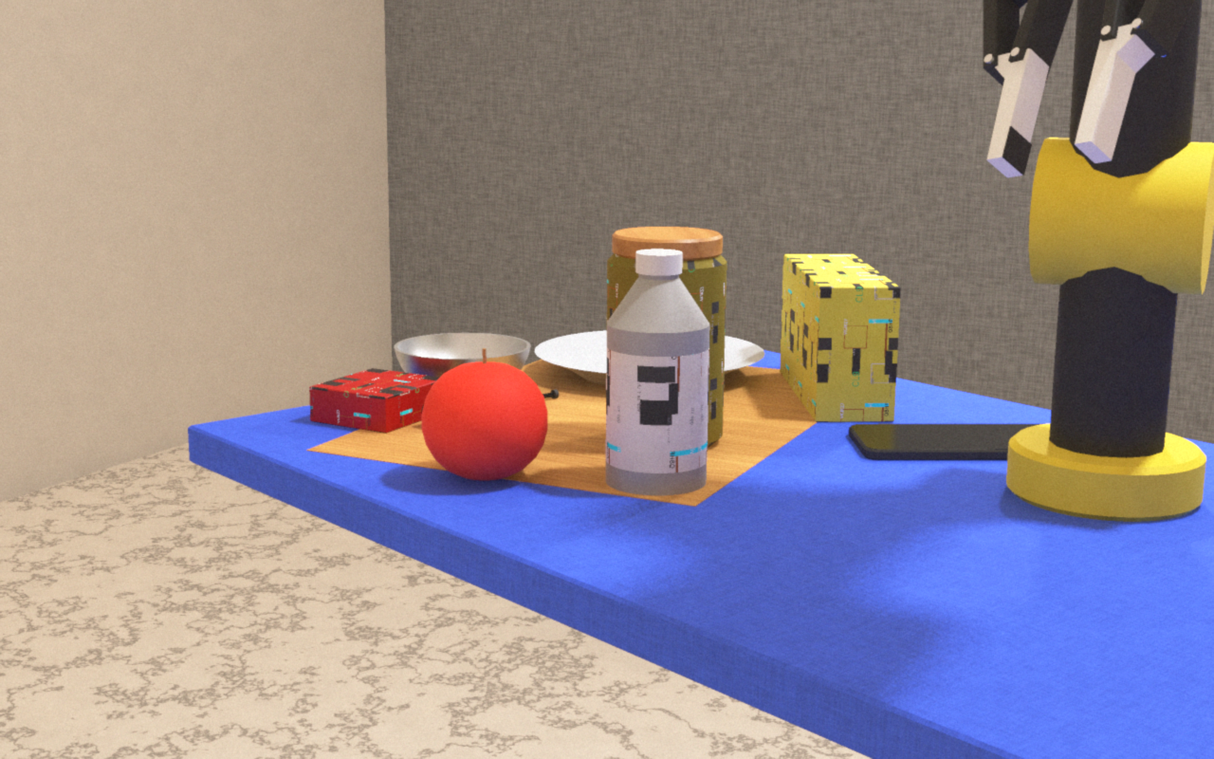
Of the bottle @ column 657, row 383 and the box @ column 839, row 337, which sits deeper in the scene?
the box
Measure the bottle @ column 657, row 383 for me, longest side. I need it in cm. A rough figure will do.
16 cm
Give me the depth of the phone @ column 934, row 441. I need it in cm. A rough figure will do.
114 cm
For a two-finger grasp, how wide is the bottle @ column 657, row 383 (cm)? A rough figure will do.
7 cm
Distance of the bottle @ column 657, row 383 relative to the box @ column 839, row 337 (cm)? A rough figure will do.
25 cm
